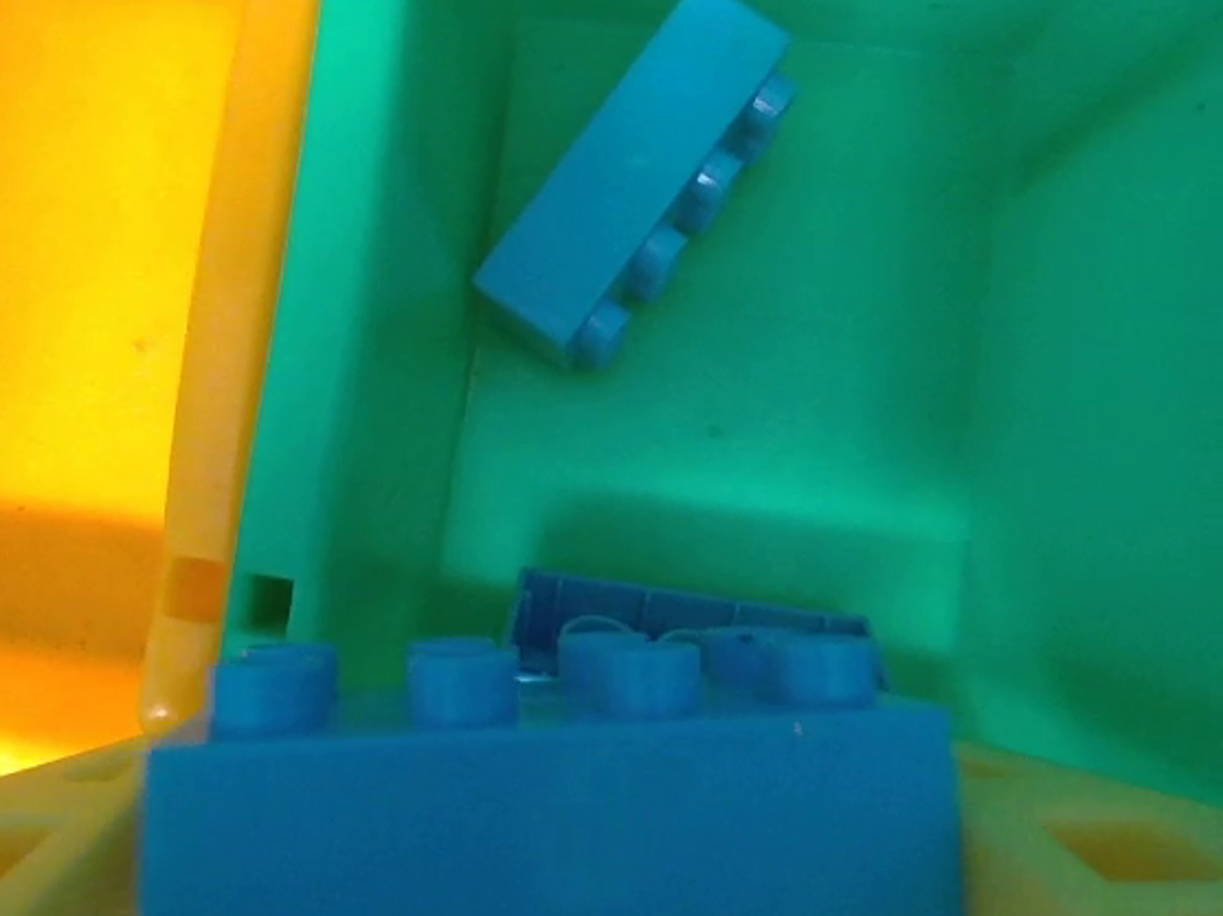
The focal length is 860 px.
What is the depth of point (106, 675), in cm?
16.7
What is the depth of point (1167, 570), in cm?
10.5
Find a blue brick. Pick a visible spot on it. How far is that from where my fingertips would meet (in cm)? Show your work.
Where the fingertips would meet: pixel (536, 767), depth ≈ 9.3 cm
Blue brick: pixel (692, 110), depth ≈ 14.1 cm
Forward = object depth − fingertip depth = 14.1 − 9.3 = 4.8 cm
Right of the fingertips ≈ 2.6 cm
Down from the fingertips ≈ -9.0 cm
Total distance = √(forward² + right² + down²) = √(4.8² + 2.6² + (-9.0)²) = 10.5 cm
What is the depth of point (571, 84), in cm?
17.1
